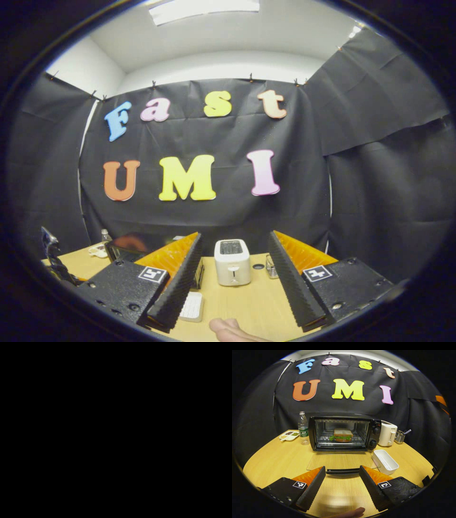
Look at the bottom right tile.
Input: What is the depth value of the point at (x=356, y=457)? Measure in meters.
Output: I'd say 0.32 m.
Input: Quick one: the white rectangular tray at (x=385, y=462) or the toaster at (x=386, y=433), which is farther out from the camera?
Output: The toaster lies farther out.
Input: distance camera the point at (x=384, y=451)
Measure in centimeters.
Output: The camera is 30 cm from the point at (x=384, y=451).
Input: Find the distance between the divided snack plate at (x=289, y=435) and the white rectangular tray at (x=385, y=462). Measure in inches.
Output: Best guess: 25 in.
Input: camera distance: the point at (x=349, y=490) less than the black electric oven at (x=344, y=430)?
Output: yes
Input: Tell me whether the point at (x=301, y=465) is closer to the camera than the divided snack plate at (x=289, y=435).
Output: yes
